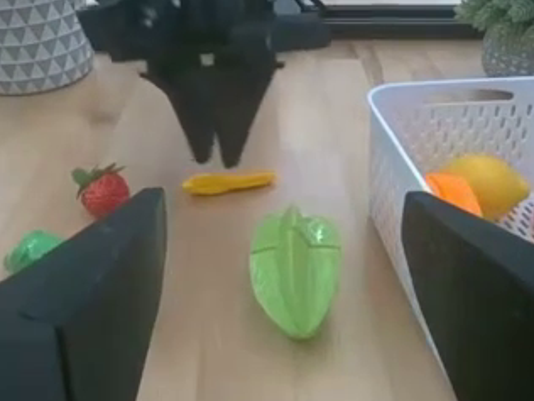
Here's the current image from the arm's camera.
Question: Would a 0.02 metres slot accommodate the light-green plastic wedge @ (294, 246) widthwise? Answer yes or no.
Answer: no

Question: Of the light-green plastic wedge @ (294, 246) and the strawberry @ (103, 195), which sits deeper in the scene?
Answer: strawberry

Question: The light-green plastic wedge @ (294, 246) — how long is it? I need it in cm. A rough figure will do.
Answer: 7

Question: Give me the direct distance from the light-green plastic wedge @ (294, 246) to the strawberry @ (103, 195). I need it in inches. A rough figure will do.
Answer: 5

